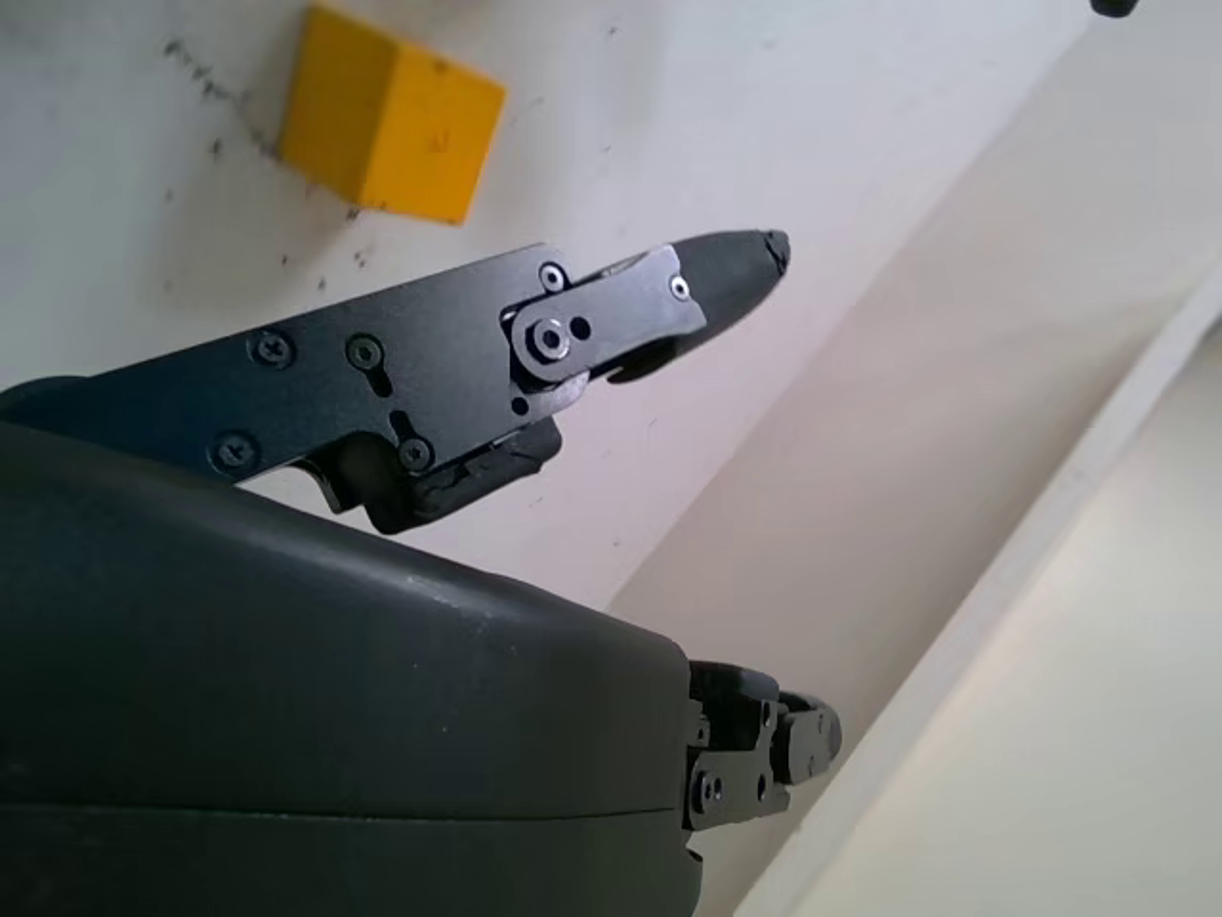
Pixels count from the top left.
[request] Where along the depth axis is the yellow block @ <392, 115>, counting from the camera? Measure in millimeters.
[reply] 220 mm
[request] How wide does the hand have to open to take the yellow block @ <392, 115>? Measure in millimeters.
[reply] 64 mm
